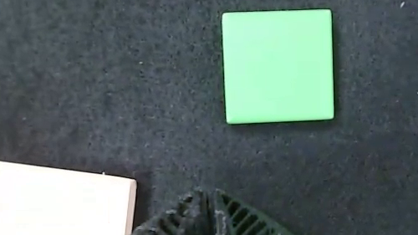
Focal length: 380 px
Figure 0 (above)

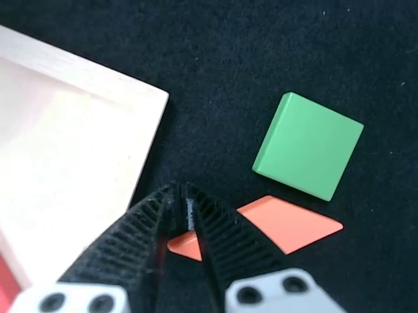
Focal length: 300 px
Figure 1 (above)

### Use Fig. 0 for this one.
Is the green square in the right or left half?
right

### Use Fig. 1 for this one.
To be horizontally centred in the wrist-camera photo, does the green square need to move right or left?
left

